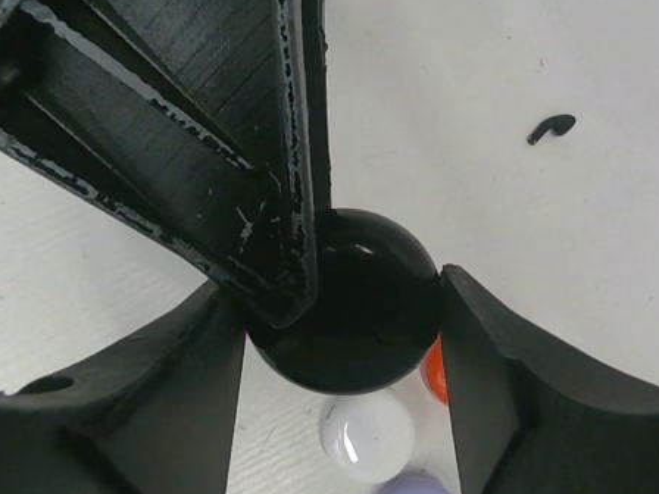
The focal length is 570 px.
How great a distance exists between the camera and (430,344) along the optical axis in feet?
0.456

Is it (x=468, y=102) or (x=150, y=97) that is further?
(x=468, y=102)

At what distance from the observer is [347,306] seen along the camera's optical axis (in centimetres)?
13.4

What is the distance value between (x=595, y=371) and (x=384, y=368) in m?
0.067

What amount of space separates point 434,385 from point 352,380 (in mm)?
185

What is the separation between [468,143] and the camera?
0.351 meters

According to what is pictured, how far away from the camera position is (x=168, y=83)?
10.5 cm

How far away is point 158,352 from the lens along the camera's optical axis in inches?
3.55

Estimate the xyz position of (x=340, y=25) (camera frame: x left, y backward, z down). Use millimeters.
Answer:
(-7, -340, -135)

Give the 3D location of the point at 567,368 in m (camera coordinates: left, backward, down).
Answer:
(-0.034, -0.081, 0.017)

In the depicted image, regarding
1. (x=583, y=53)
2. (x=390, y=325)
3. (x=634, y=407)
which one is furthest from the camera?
(x=583, y=53)

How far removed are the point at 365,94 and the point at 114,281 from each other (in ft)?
0.577

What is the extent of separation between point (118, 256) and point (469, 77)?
0.235 meters

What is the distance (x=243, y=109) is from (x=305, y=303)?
0.045m

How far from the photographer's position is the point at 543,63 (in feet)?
1.211

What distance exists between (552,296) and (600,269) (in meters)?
0.040

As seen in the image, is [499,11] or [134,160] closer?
[134,160]

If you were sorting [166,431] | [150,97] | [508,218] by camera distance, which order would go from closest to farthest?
[166,431] < [150,97] < [508,218]

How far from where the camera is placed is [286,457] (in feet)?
1.011

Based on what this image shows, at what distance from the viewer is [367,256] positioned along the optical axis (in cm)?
13.0

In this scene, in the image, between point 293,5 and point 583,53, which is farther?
point 583,53

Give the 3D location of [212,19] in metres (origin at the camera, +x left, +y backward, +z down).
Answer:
(0.021, -0.101, -0.041)

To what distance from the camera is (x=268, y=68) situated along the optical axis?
0.343 feet
